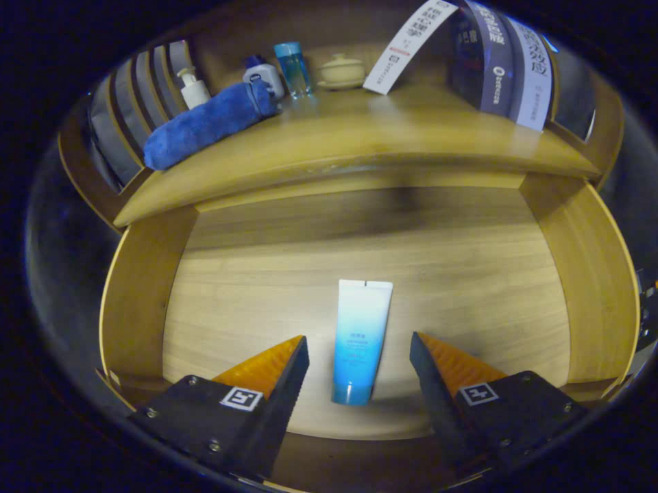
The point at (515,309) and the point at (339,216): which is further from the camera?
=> The point at (339,216).
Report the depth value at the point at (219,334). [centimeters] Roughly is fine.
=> 22 cm.
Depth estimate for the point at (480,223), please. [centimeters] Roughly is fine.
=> 23 cm.
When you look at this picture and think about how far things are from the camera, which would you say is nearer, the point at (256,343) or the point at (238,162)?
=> The point at (238,162).
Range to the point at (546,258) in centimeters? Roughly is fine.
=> 17 cm.
